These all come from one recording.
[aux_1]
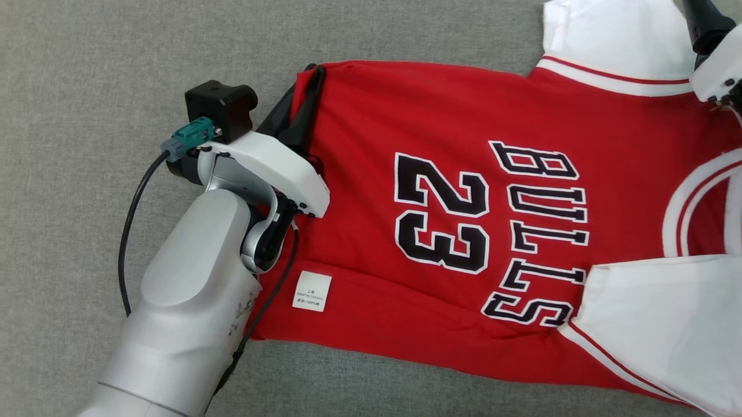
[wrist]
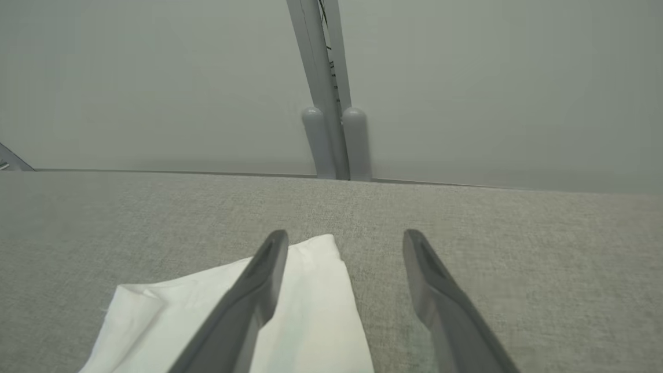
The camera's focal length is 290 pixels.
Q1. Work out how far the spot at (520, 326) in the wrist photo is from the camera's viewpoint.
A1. 0.120 m

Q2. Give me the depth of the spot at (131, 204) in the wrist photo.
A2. 0.243 m

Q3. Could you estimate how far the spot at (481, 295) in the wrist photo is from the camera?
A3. 0.135 m

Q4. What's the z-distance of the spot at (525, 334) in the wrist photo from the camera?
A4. 0.117 m

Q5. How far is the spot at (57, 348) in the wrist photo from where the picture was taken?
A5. 0.148 m

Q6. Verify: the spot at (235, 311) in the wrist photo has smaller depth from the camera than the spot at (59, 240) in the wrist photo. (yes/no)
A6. yes

